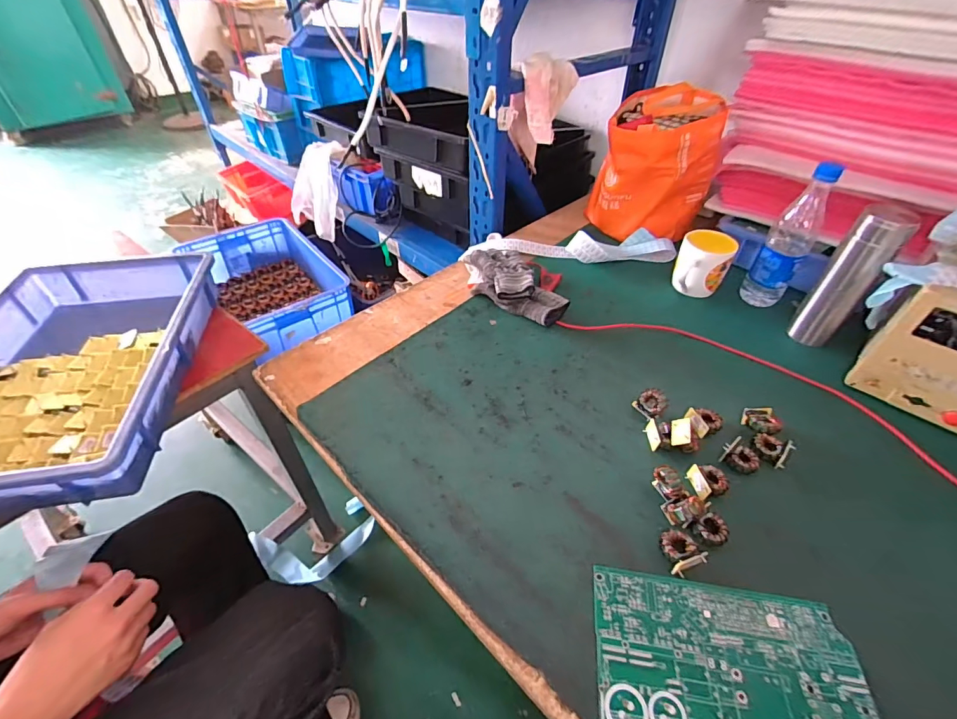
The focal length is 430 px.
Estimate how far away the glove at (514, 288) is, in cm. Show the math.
Opposite edges: (462, 256), (565, 311)
True size ≈ 20.4 cm
Size in pixels = √((565 − 462)² + (311 − 256)²) = 117 px
Distance from the camera = focal length × true size ÷ size in pixels = 430 × 20.4 ÷ 117 = 75.0 cm
